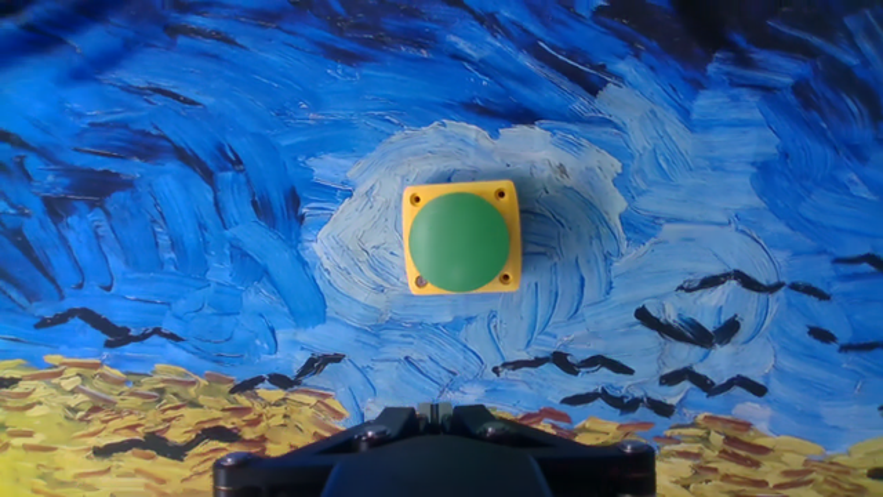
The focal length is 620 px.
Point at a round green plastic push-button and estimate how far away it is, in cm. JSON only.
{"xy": [458, 242], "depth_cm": 36.2}
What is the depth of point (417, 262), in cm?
36.7
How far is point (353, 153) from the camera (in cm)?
44.8
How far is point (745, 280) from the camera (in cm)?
42.5
